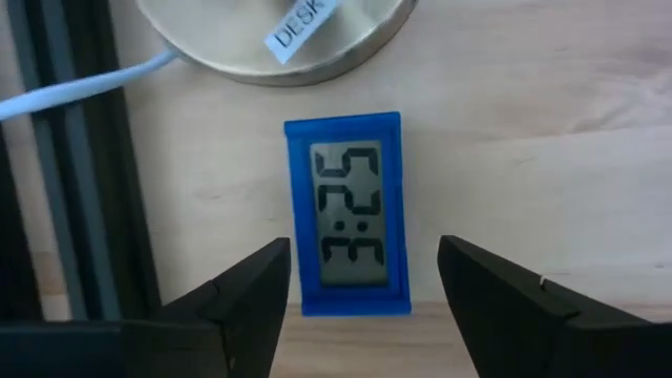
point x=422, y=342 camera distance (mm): 129
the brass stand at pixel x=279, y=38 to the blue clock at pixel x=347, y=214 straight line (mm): 59
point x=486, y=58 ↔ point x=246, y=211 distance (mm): 102
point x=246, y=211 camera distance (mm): 132
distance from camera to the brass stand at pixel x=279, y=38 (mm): 105
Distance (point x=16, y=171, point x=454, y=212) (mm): 179
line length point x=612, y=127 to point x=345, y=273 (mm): 99
